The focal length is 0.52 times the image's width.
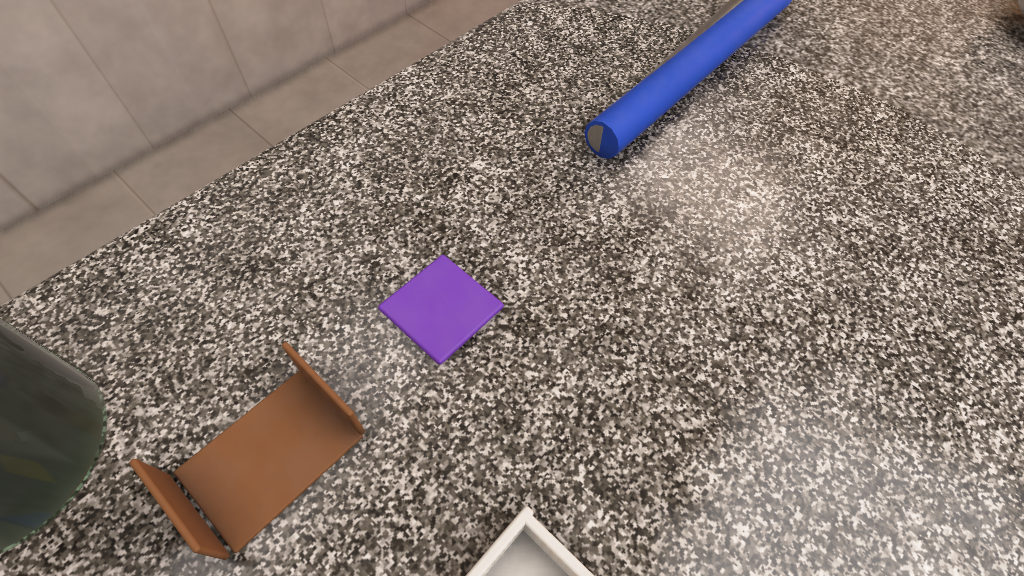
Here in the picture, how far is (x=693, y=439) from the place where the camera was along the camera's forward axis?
0.54m

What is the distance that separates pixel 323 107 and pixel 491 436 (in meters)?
1.91

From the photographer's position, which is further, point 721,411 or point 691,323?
point 691,323

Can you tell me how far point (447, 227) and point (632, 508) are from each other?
0.37 meters

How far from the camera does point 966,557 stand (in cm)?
49.2

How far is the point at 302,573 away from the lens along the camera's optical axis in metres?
0.46

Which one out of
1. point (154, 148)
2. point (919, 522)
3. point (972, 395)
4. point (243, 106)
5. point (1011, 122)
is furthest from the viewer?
point (243, 106)

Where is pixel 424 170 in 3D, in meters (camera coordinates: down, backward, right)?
(-0.154, -0.710, -0.114)

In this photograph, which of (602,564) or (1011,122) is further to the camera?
(1011,122)

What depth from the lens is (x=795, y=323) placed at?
2.011ft

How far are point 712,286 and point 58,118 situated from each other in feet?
6.54

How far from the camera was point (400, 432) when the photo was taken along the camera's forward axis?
20.80 inches

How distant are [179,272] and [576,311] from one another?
450 millimetres

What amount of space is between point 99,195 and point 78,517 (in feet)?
5.76

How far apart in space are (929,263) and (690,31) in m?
0.51

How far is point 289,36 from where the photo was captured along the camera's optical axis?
2.08 metres

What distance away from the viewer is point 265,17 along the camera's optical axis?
1.96 metres

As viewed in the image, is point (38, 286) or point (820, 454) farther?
point (38, 286)

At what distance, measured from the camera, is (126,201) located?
5.953 feet

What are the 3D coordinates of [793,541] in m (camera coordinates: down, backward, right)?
(0.230, -0.492, 0.255)

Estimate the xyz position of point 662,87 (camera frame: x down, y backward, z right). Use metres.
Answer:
(-0.273, -0.737, 0.205)

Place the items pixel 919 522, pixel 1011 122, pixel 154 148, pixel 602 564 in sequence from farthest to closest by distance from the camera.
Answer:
pixel 154 148 → pixel 1011 122 → pixel 919 522 → pixel 602 564

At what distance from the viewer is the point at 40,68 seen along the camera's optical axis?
1555 millimetres
